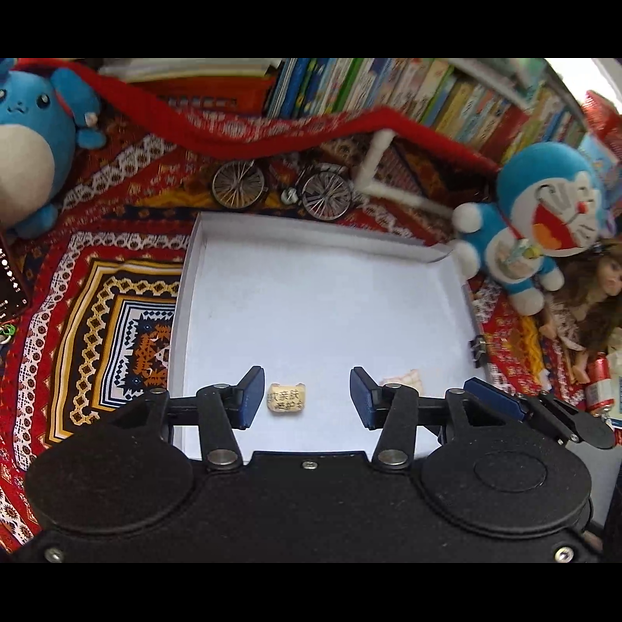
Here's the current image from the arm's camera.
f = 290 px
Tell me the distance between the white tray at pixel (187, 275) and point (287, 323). approx. 9.9 cm
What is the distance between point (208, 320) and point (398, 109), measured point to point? approx. 36.1 cm
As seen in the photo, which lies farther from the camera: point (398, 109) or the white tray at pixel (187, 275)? point (398, 109)
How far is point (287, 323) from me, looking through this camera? approx. 26.3 cm
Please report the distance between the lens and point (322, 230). approx. 29.5 cm
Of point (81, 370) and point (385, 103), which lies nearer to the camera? point (81, 370)
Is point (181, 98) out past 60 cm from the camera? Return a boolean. false
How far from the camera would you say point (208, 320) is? approx. 24.5 cm
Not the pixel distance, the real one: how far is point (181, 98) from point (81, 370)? approx. 29.8 cm
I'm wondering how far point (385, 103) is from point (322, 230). approx. 21.3 cm
